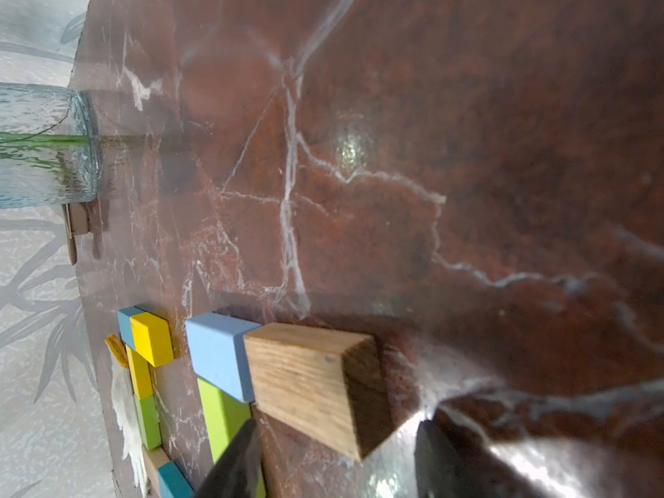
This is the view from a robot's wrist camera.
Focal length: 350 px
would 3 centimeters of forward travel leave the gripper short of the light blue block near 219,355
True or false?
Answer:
true
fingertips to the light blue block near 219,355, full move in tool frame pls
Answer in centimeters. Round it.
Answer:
left 6 centimeters, down 3 centimeters and forward 6 centimeters
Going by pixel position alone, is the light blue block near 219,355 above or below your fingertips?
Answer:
above
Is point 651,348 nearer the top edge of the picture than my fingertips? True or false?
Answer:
true
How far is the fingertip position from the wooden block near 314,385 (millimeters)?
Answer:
16 millimeters
